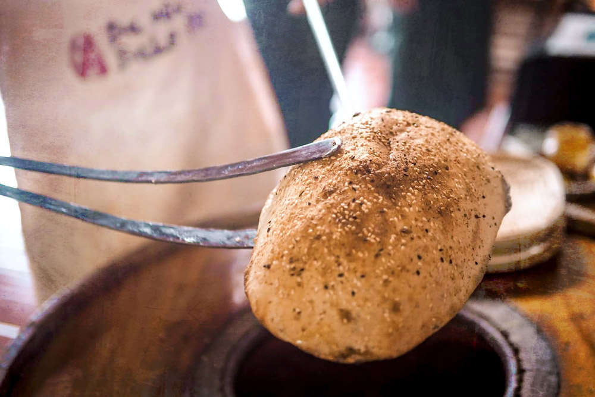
### How far back from the lens is the golden brown crust at 375,238?
[A] 27.0 inches [B] 55.2 inches [C] 13.2 inches
[C]

### What depth does the camera see pixel 422,250 at?
[A] 26.4 inches [B] 18.8 inches [C] 13.4 inches
[C]

### Which of these two is further from the camera: pixel 344,295, pixel 49,84?
[A] pixel 49,84 [B] pixel 344,295
[A]

### depth from camera for pixel 432,144
[A] 51.7 inches [B] 28.1 inches [C] 15.3 inches
[C]

